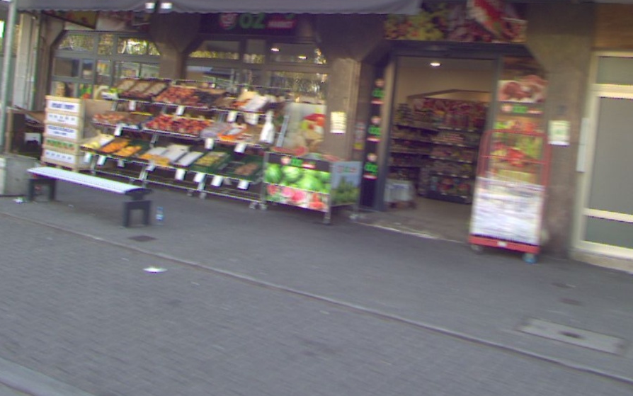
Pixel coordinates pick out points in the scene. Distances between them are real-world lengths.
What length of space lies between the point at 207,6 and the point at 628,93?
555 cm

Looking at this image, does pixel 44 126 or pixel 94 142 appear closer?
pixel 94 142

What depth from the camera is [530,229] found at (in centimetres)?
859

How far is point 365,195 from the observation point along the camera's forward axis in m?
11.1

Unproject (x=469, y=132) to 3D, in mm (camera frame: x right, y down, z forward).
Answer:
(3105, -1295, 14190)

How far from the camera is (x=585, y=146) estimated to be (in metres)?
8.99

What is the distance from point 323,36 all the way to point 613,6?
4.19 metres

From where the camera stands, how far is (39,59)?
1417 centimetres

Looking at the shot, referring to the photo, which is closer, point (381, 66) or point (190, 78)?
point (381, 66)

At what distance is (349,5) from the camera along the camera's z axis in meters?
8.06

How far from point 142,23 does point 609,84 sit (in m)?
8.19

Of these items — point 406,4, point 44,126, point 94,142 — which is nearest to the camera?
point 406,4

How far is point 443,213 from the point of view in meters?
11.9

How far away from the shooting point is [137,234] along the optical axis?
320 inches

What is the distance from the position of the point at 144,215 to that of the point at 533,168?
4.86 m

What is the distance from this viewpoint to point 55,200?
9.62m

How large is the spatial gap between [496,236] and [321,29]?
4.18 meters

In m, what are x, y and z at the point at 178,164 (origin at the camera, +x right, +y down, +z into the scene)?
(-2.23, -0.52, 11.21)

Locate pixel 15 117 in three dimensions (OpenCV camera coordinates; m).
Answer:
(-5.65, -1.45, 12.99)

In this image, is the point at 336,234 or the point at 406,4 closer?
the point at 406,4

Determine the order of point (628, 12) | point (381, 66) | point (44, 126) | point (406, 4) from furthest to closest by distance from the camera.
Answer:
point (44, 126) → point (381, 66) → point (628, 12) → point (406, 4)

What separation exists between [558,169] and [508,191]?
692 mm

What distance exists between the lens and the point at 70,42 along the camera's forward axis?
1456 cm
